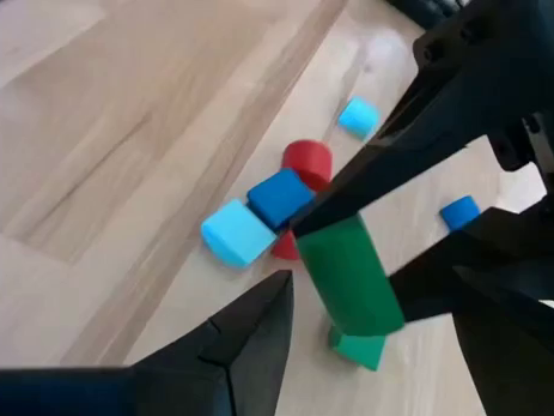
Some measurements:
In camera depth, does carrying the blue half-round block at (238, 237) to the green block at (336, 251) take it farther from the lens or closer to the lens?
a) farther
b) closer

b) closer

Is the gripper positioned left of the red cylinder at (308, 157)?
a) No
b) Yes

a) No

Suppose the green block at (336, 251) doesn't move. Would the red cylinder have to travel farther from the camera or closer to the camera to reach it?
a) closer
b) farther

a) closer

Looking at this shot, are the fingertips on the right side of the blue half-round block at (238, 237)?
a) Yes
b) No

a) Yes

quick one: in the image, would the red cylinder go down or up to get to the green block at (336, 251)?
a) down
b) up

a) down

To place the green block at (336, 251) at the blue half-round block at (238, 237), which direction across the image would it travel, left or right?
a) right
b) left

b) left

In this photo, would you say the red cylinder is down or up from the blue half-round block at (238, 237)?
a) down
b) up

b) up

